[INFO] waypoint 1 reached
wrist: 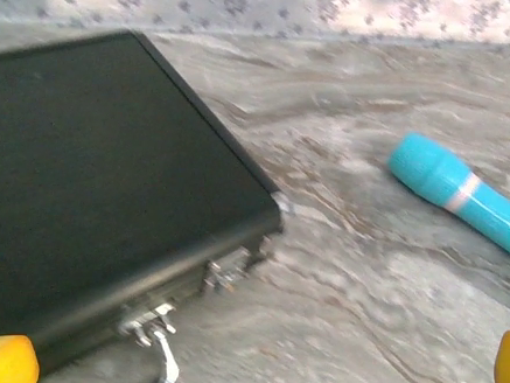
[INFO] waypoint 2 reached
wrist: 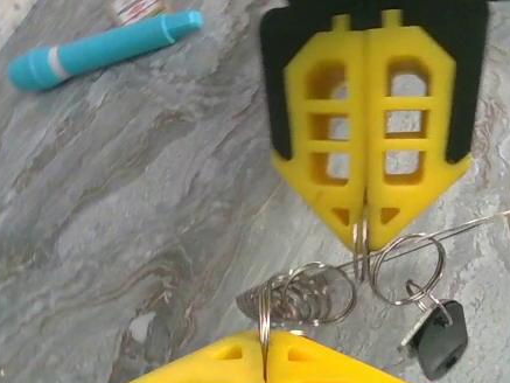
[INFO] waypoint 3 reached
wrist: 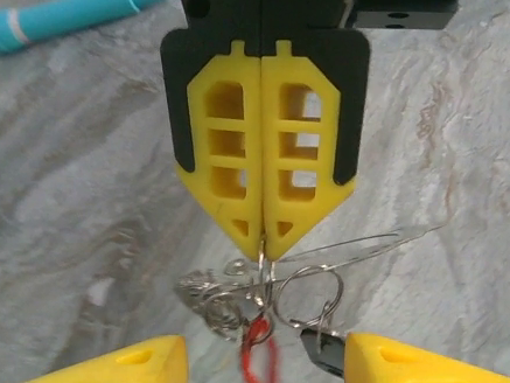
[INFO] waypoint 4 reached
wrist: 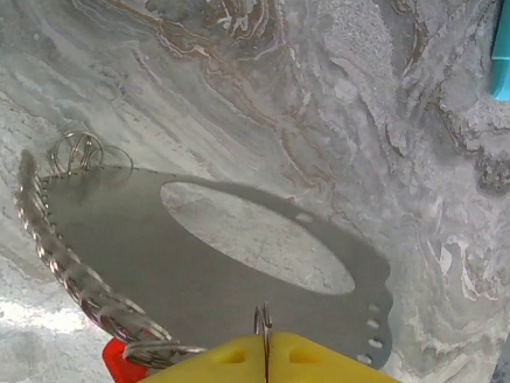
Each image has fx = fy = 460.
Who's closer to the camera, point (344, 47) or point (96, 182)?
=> point (96, 182)
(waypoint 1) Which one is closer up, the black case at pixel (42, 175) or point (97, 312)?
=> point (97, 312)
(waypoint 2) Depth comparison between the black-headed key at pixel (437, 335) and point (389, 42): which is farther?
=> black-headed key at pixel (437, 335)
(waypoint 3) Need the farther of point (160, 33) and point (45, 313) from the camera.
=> point (160, 33)
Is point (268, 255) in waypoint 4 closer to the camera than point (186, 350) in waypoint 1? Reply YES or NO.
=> NO
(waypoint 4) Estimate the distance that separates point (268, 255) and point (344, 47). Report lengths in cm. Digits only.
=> 15.3
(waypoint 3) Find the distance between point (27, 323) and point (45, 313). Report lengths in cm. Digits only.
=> 1.6
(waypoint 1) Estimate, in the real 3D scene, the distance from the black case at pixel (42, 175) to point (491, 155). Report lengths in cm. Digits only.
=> 41.7
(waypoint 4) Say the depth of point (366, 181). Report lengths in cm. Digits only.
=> 36.1
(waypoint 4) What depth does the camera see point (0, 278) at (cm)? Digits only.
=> 21.9
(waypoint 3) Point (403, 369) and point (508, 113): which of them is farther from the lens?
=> point (508, 113)
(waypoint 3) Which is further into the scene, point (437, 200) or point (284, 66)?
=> point (437, 200)
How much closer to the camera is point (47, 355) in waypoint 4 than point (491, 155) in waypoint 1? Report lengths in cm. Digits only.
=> 22.3
